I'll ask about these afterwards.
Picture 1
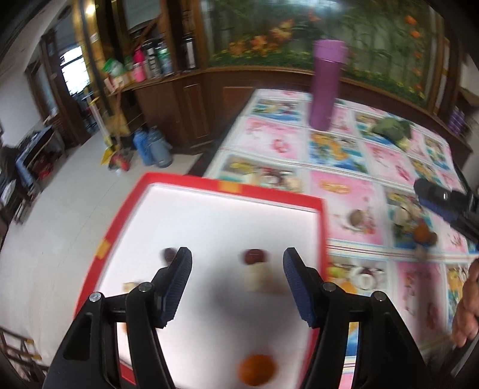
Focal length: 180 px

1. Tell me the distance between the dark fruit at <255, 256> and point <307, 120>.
38.1 centimeters.
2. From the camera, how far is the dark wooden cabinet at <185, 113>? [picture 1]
130.3 centimeters.
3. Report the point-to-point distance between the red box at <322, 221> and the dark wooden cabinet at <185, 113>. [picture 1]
141.1 centimeters.
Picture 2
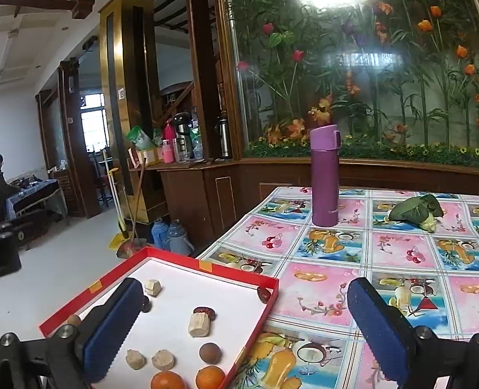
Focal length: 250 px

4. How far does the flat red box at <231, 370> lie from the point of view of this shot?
19.3 centimeters.
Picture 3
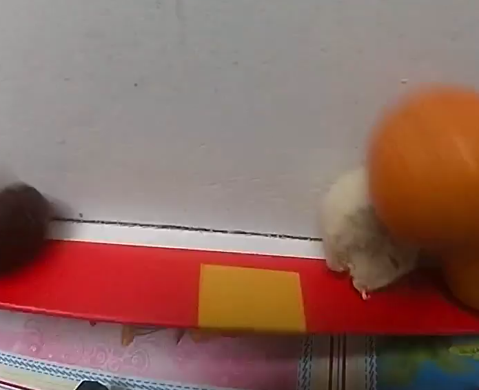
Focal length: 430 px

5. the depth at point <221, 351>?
11.9 centimeters.
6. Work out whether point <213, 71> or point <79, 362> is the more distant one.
Point <79, 362>.
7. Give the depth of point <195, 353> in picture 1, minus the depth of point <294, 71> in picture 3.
4.2 centimeters.
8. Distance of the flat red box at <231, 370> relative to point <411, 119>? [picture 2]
147.4 centimeters.
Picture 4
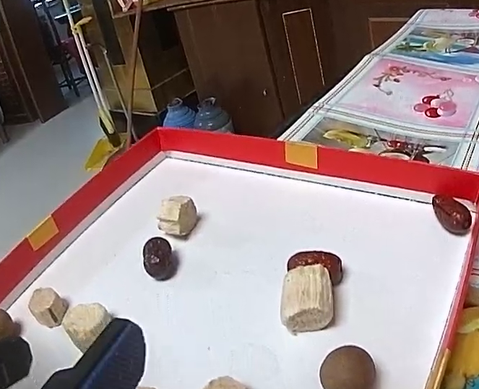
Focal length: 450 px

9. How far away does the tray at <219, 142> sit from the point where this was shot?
33.9 centimeters.
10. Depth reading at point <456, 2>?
113.3 centimeters.
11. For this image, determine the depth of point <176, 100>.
176.6 centimeters.
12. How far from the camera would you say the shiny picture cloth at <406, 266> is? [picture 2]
33.5 centimeters.
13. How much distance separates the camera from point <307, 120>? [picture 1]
41.0 centimeters.
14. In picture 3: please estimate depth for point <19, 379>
11.7 centimeters.
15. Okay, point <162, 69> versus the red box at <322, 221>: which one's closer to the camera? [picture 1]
The red box at <322, 221>.
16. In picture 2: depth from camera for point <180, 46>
401.1 centimeters.
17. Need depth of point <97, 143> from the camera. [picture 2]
449.6 centimeters.
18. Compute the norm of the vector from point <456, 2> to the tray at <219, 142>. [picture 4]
115.9 centimeters.
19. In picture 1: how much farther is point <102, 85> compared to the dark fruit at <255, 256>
100.6 centimeters.
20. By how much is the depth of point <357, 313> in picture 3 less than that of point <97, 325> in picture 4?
11.4 centimeters.
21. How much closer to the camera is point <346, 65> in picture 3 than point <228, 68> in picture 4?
156.3 centimeters.
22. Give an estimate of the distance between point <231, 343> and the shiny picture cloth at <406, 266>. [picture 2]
31.5 centimeters.
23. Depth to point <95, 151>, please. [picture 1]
203.1 centimeters.
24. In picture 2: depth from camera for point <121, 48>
173.4 centimeters.
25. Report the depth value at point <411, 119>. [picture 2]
110.1 centimeters.
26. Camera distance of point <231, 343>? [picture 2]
25.2 centimeters.
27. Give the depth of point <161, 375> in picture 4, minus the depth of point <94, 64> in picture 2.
-290.5 centimeters.
